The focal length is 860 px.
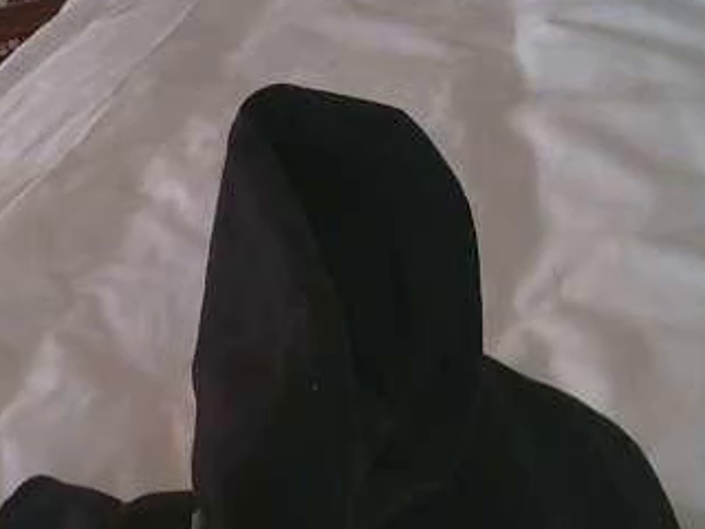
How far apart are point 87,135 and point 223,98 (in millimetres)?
132

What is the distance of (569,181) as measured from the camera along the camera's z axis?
22.09 inches

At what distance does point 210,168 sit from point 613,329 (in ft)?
1.121

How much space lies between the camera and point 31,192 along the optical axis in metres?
0.667

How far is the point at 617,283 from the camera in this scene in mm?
471

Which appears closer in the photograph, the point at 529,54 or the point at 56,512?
the point at 56,512

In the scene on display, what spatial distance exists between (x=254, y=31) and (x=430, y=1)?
0.192 metres

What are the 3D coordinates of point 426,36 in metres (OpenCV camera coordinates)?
(0.065, -0.210, 0.833)

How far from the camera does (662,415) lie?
38.7 cm

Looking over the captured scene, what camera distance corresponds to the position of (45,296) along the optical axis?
1.817 feet

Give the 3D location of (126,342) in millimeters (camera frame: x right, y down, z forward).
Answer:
(-136, 47, 508)

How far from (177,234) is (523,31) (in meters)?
0.377

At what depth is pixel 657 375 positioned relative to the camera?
40.9cm

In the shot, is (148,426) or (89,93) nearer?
(148,426)

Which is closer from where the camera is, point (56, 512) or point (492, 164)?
point (56, 512)

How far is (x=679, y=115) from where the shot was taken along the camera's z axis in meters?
0.581

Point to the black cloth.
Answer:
(329, 344)

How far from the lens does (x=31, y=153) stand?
2.519ft
